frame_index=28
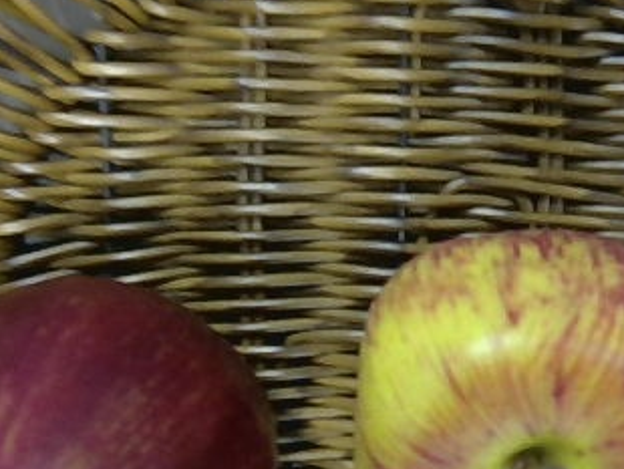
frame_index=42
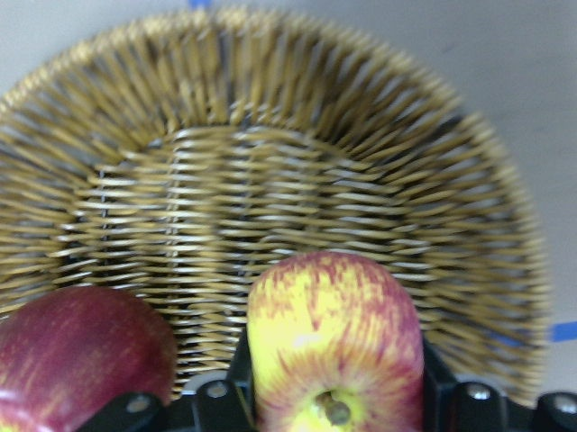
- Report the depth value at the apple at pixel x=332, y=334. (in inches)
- 4.6 in
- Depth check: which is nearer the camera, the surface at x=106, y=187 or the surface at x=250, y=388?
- the surface at x=250, y=388
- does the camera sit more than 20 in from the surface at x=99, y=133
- no
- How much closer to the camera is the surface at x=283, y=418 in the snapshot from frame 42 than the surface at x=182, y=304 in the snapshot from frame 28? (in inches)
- 3.3 in
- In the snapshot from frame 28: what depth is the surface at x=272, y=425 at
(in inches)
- 8.2 in
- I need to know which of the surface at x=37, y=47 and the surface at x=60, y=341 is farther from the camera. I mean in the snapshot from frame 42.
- the surface at x=37, y=47
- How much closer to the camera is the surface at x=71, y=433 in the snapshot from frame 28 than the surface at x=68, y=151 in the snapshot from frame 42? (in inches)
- 1.1 in
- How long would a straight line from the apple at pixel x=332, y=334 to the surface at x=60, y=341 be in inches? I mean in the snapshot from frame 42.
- 4.3 in
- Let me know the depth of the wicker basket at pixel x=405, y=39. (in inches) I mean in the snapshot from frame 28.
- 8.4 in
